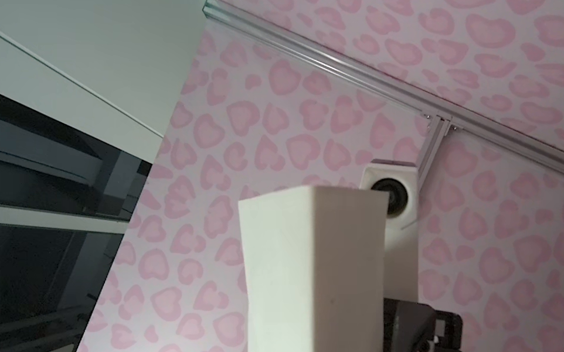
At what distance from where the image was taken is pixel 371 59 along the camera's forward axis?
814 millimetres

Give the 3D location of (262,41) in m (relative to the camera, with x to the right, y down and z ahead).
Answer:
(-0.037, -0.263, 0.914)

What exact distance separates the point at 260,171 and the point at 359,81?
27.4cm

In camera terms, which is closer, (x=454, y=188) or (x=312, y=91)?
(x=454, y=188)

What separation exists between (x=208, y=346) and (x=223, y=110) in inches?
19.10

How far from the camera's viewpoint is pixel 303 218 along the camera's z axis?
8.8 centimetres

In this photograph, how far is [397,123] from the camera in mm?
844

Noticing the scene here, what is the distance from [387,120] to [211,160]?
1.276 feet

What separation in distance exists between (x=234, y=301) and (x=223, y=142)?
1.075 ft

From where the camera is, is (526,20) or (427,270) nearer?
(526,20)

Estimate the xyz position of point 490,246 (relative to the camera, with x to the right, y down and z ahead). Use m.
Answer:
(0.436, 0.137, 0.777)

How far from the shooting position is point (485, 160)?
2.642ft

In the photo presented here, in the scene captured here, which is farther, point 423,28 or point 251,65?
point 251,65

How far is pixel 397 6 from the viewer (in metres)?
0.649

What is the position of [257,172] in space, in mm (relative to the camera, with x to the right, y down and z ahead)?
(-50, -2, 882)

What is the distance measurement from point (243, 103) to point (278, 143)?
114 mm

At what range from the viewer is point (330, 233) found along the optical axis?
89mm

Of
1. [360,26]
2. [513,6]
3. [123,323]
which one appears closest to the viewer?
[513,6]

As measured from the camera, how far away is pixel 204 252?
873mm

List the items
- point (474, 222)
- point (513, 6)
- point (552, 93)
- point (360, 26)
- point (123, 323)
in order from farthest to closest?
point (123, 323) > point (474, 222) > point (360, 26) > point (552, 93) > point (513, 6)

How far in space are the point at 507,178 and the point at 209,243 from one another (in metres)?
0.649

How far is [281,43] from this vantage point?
2.903ft

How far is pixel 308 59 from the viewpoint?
876 mm
